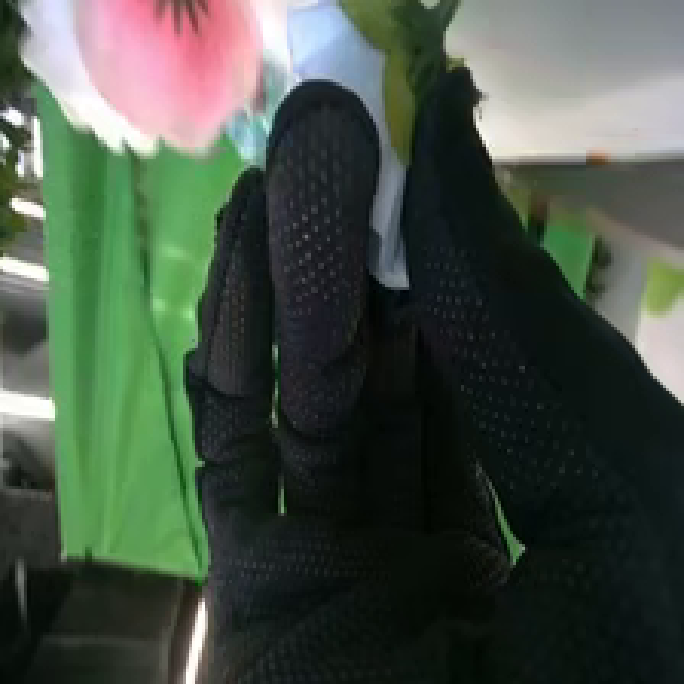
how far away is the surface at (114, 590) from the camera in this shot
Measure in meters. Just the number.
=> 2.23
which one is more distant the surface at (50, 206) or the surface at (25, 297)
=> surface at (25, 297)
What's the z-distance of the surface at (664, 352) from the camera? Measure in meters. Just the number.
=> 2.11
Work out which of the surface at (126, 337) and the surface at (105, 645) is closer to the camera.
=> surface at (126, 337)
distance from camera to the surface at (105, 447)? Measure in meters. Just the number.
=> 1.25
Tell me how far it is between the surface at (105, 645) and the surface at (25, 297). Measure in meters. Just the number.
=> 1.91
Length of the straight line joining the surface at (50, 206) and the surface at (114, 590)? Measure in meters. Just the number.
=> 1.75
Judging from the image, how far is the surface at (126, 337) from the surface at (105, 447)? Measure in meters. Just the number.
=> 0.26
